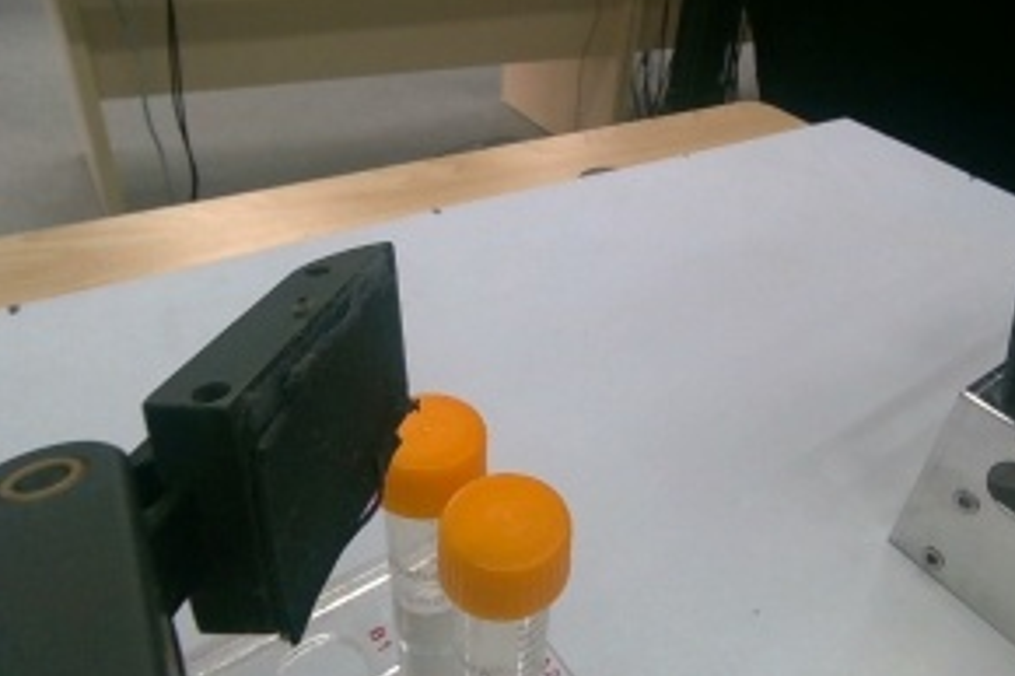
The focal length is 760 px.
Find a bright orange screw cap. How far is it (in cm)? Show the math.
Pixel: (505, 520)
Edge pixels: (504, 474), (504, 618)
Size in the image = 618 - 474 = 144 px
Physical size ≈ 2.1 cm
Depth = focal length · physical size / size in the image = 760 · 2.1 / 144 = 11.1 cm
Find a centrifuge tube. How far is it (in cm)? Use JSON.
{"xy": [439, 464], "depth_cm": 12.6}
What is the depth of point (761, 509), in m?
0.282
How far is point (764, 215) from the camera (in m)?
0.489
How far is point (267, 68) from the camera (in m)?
1.438
